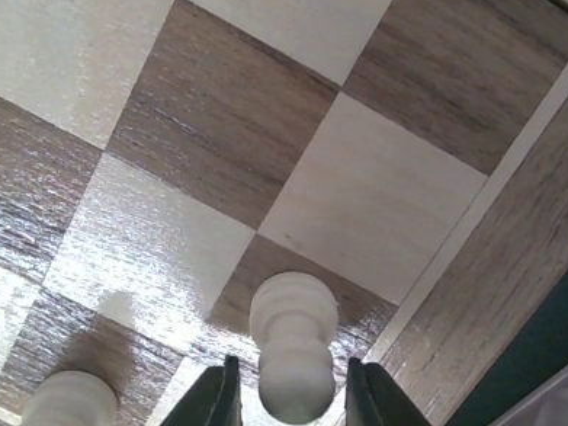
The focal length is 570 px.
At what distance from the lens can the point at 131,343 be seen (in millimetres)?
111

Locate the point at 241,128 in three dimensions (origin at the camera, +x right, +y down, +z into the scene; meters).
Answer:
(-0.007, -0.014, 0.097)

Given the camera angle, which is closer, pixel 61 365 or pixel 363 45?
pixel 363 45

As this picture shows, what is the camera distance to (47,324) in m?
0.11

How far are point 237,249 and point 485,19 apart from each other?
5.7cm

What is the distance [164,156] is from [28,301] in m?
0.04

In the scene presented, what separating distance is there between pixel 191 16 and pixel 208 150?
2.2 cm

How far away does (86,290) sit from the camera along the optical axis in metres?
0.11

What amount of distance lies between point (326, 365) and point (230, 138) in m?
0.04

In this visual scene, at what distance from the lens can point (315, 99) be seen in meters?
0.10

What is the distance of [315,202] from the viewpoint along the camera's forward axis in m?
0.10

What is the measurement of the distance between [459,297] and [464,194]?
0.067 ft

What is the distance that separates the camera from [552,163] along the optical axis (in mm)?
99

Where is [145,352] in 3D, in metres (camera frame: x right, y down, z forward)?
(-0.027, 0.027, 0.112)

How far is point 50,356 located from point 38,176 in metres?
0.04

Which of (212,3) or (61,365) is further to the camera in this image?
(61,365)

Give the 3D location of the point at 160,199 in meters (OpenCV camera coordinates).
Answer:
(-0.022, -0.002, 0.101)

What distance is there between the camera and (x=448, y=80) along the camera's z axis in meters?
0.09

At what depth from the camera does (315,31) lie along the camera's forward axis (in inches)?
3.60

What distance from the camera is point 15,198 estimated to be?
0.10 meters
